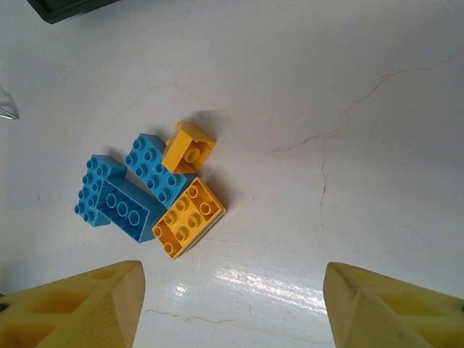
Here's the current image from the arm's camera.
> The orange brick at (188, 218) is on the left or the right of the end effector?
left
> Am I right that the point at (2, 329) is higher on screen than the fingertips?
no
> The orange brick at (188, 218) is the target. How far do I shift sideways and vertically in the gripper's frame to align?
3.4 centimeters to the left and 5.2 centimeters down
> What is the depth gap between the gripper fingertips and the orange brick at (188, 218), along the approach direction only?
~10.4 centimeters
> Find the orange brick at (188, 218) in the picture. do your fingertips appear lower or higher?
lower
